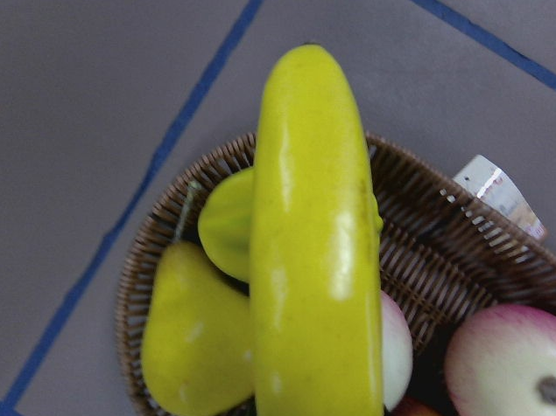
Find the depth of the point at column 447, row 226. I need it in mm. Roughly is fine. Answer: 252 mm
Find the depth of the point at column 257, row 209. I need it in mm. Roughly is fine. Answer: 128 mm
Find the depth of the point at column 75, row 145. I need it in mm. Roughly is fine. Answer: 283 mm
